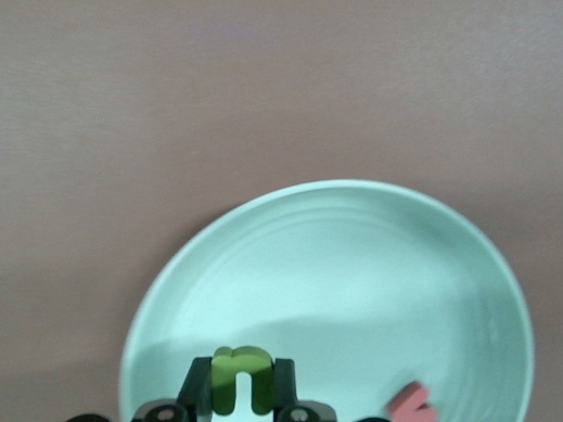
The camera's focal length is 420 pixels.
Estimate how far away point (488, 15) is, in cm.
20.4
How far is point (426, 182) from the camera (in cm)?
21.4
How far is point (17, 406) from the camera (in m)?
0.21
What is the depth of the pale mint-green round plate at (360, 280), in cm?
20.0
